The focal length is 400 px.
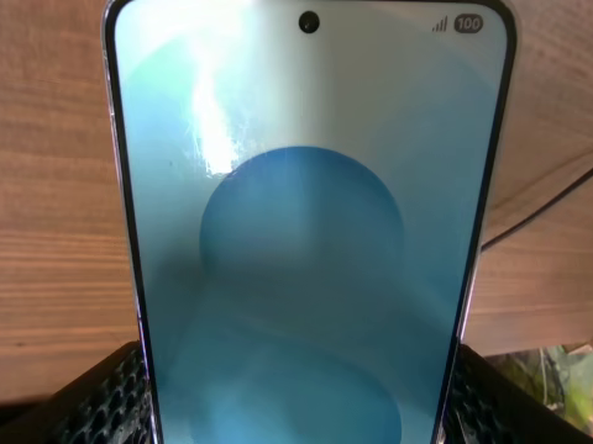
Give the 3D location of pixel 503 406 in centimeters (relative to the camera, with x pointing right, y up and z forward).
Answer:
(3.6, -3.2, 6.9)

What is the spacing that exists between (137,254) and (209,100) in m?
0.035

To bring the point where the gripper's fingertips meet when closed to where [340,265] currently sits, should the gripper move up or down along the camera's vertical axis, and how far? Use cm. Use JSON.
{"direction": "up", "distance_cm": 2.5}

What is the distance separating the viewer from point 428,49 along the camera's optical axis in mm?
66

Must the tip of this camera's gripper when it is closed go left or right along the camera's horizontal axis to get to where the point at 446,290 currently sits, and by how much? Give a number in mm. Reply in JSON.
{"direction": "right", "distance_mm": 31}

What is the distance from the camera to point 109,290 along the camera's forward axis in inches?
8.59

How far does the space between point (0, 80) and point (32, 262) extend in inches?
3.80

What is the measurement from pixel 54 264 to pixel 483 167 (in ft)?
0.631

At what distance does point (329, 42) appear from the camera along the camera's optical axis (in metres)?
0.067

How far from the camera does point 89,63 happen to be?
0.120m

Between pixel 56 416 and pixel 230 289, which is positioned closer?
pixel 56 416

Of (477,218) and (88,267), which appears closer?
(477,218)

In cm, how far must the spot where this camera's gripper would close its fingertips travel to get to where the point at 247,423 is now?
2.0

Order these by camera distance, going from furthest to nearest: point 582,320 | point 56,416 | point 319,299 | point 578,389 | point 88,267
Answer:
1. point 578,389
2. point 582,320
3. point 88,267
4. point 319,299
5. point 56,416

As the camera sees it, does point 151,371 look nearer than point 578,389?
Yes

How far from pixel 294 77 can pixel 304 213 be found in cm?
2.5

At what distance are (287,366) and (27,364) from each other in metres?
0.253

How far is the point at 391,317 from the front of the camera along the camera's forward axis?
3.33 inches

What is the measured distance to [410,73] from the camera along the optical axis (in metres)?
0.067

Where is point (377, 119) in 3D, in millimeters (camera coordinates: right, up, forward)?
(14, 18, 71)

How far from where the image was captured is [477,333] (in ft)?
1.564

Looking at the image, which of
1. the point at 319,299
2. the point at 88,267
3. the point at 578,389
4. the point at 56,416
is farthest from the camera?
the point at 578,389

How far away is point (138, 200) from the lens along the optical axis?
0.078 metres

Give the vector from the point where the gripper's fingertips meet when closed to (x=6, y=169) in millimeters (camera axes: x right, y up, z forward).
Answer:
(-103, 53, 47)

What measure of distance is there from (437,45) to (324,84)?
20 millimetres

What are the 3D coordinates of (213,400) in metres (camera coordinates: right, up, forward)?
(-0.020, -0.043, 0.096)

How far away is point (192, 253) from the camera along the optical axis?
82 mm
